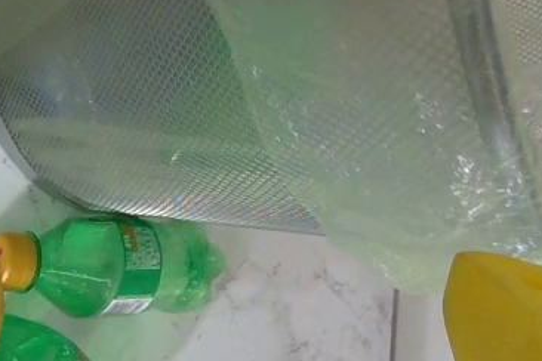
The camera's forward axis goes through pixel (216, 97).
> Give the vector from the gripper fingertips to the barcode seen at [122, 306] in inches, in the camera frame with x right, y down, z forward.
-2.2, 3.6, 9.5
> The green bottle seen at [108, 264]'s position minus the fingertip position, in camera axes x right, y down, z forward, units of inches: what is it?
-2.4, 2.5, 9.0
